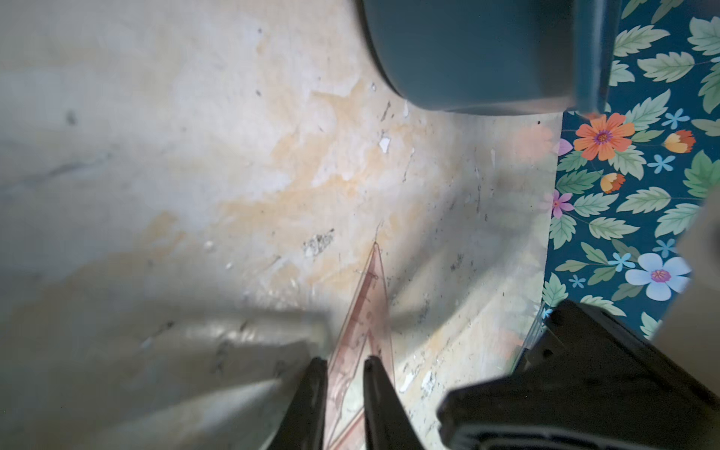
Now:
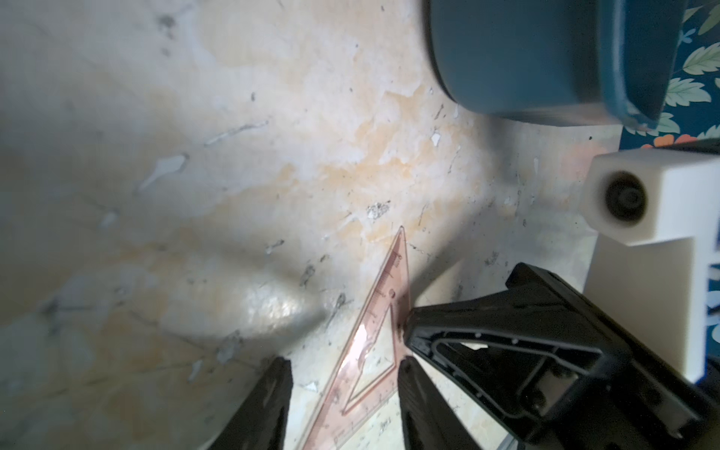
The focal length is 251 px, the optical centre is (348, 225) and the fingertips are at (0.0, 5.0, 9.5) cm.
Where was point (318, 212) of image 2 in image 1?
[227, 268]
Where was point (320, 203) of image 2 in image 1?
[229, 256]
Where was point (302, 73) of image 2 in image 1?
[170, 74]
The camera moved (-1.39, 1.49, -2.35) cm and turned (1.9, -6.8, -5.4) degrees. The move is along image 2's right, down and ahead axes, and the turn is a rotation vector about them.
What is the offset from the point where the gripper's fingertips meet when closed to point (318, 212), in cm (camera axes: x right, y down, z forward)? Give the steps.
Same point in image 1: (227, 268)
Lens distortion: small
Corrected for the turn = (227, 268) rotated by (-1.9, 6.8, 5.4) degrees = (258, 265)
Parallax in x = 258 - 318 = -60 px
Pixels from centre = 258 - 348 = -90 px
Depth = (focal length * move right - pixels from centre * move ahead) / parallax = (251 * (-1.39) - (-90) * (-2.35)) / (-60) = (-348.89 - 211.5) / (-60) = -560.39 / (-60) = 9.3 cm
Right of the camera = (x - centre x) * depth / focal length = (318 - 348) * 9.3 / 251 = -1.1 cm
Down from the camera = (y - centre y) * depth / focal length = (212 - 225) * 9.3 / 251 = -0.5 cm
Offset = (right, down, depth) - fingertips = (-1.1, -0.5, 9.3) - (0.0, 5.0, 9.5) = (-1.1, -5.5, -0.2) cm
Between the fingers? no
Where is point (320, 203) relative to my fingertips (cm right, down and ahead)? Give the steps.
Same point in image 1: (229, 256)
Lens distortion: small
Corrected for the turn = (229, 256) rotated by (-1.9, 6.8, 5.4) degrees = (261, 253)
Parallax in x = 261 - 320 = -59 px
Pixels from centre = 261 - 348 = -87 px
Depth = (focal length * move right - pixels from centre * move ahead) / parallax = (251 * (-1.39) - (-87) * (-2.35)) / (-59) = (-348.89 - 204.45) / (-59) = -553.34 / (-59) = 9.4 cm
Right of the camera = (x - centre x) * depth / focal length = (320 - 348) * 9.4 / 251 = -1.0 cm
Down from the camera = (y - centre y) * depth / focal length = (203 - 225) * 9.4 / 251 = -0.8 cm
Offset = (right, down, depth) - fingertips = (-1.0, -0.8, 9.4) - (0.0, 5.0, 9.5) = (-1.0, -5.8, -0.1) cm
Between the fingers? no
